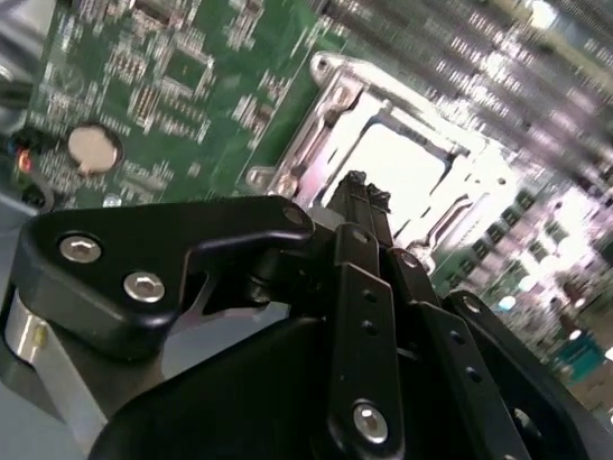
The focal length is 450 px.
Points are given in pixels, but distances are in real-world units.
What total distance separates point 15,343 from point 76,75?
0.454ft

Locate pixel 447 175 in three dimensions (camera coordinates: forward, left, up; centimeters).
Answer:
(19.0, -6.1, 2.3)

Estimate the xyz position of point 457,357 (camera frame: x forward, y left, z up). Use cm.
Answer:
(8.4, -2.9, -2.4)

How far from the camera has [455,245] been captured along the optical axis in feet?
0.696

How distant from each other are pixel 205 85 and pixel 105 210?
0.361 feet

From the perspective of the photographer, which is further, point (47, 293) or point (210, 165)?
point (210, 165)

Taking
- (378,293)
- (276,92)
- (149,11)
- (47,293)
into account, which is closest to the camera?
(47,293)

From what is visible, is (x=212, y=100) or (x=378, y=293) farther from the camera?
(x=212, y=100)

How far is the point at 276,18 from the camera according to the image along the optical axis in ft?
0.550

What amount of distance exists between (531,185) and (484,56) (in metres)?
0.064

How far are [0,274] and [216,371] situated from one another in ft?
0.479

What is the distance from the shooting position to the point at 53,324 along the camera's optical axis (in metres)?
0.072

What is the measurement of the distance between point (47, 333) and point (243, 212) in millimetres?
48

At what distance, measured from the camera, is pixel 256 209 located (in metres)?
0.109

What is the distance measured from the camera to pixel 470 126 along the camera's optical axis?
183 mm

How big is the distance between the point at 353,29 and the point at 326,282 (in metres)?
0.108

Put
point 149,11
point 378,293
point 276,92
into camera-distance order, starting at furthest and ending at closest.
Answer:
point 276,92, point 149,11, point 378,293

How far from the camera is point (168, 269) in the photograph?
0.079 m

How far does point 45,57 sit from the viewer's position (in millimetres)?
178

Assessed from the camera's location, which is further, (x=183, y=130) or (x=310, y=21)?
(x=183, y=130)

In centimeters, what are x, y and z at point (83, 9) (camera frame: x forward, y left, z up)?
(16.9, 8.3, 8.2)

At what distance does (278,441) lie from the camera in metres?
0.062

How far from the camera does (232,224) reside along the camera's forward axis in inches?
3.91
